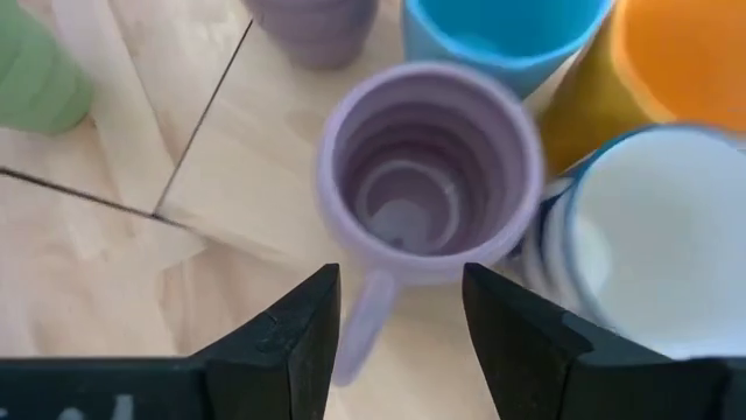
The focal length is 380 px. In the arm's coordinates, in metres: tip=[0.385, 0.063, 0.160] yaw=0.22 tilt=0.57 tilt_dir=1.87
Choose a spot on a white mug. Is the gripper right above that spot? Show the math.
White mug: pixel (631, 252)
Going straight down, the gripper lands at: (404, 279)
Gap right in the picture ≈ 0.078 m
Gap up in the picture ≈ 0.008 m
Picture right, in the arm's axes = (cos(yaw), sin(yaw)) = (cos(0.22), sin(0.22)) = (0.976, 0.218)
Picture up, in the arm's axes = (-sin(yaw), cos(yaw)) = (-0.218, 0.976)
Move = gap right × picture right + gap up × picture up = 0.078 × (0.976, 0.218) + 0.008 × (-0.218, 0.976) = (0.074, 0.025) m
New position = tip + move = (0.385, 0.063) + (0.074, 0.025) = (0.459, 0.088) m
Distance to move = √(0.074² + 0.025²) = 0.078 m
Lined up (within 0.02 m)? 0.078 ≥ 0.02, so no
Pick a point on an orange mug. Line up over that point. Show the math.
Orange mug: pixel (690, 77)
Going straight down, the gripper lands at: (404, 279)
Gap right in the picture ≈ 0.146 m
Gap up in the picture ≈ 0.099 m
Picture right, in the arm's axes = (cos(yaw), sin(yaw)) = (cos(0.22), sin(0.22)) = (0.976, 0.218)
Picture up, in the arm's axes = (-sin(yaw), cos(yaw)) = (-0.218, 0.976)
Move = gap right × picture right + gap up × picture up = 0.146 × (0.976, 0.218) + 0.099 × (-0.218, 0.976) = (0.121, 0.128) m
New position = tip + move = (0.385, 0.063) + (0.121, 0.128) = (0.506, 0.191) m
Distance to move = √(0.121² + 0.128²) = 0.176 m
Lined up to begin with (within 0.02 m)? 0.176 ≥ 0.02, so no
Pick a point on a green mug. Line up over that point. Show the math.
Green mug: pixel (44, 83)
Going straight down, the gripper lands at: (404, 279)
Gap right in the picture ≈ -0.243 m
Gap up in the picture ≈ 0.136 m
Picture right, in the arm's axes = (cos(yaw), sin(yaw)) = (cos(0.22), sin(0.22)) = (0.976, 0.218)
Picture up, in the arm's axes = (-sin(yaw), cos(yaw)) = (-0.218, 0.976)
Move = gap right × picture right + gap up × picture up = -0.243 × (0.976, 0.218) + 0.136 × (-0.218, 0.976) = (-0.267, 0.080) m
New position = tip + move = (0.385, 0.063) + (-0.267, 0.080) = (0.118, 0.143) m
Distance to move = √((-0.267)² + 0.080²) = 0.279 m
Lined up to begin with (within 0.02 m)? 0.279 ≥ 0.02, so no
